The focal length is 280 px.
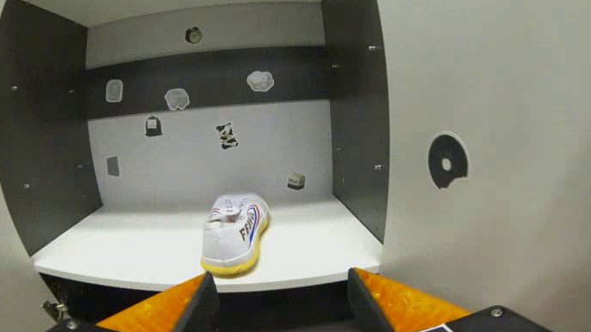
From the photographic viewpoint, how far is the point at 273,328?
1.357 ft

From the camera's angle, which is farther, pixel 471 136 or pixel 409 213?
pixel 409 213

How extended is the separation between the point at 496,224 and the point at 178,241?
1.277 feet

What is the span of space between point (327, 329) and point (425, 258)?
31.1cm

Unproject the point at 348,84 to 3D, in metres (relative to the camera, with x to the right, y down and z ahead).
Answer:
(0.086, -0.143, 0.411)

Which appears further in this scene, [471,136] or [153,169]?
[153,169]

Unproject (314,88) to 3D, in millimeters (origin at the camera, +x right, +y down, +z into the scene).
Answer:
(39, -177, 535)

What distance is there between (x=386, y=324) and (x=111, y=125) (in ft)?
1.89

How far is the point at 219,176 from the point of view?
21.12 inches

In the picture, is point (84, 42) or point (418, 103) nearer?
point (418, 103)

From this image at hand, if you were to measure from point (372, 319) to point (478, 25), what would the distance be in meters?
0.20

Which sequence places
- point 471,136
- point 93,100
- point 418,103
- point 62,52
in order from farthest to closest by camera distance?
point 93,100
point 62,52
point 418,103
point 471,136

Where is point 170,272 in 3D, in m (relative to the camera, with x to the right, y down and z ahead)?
(-0.148, 0.152, 0.288)

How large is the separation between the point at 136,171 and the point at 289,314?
17.36 inches

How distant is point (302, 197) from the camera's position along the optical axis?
1.869 feet

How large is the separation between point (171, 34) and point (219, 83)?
0.520 feet

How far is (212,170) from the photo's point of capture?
53.0 cm

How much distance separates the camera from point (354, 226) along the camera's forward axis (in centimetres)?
41.2

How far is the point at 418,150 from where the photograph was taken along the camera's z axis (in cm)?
22.0

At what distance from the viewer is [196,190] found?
1.746 ft

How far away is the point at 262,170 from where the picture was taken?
552 mm

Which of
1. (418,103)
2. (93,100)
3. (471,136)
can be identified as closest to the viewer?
(471,136)

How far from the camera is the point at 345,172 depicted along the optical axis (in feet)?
1.60
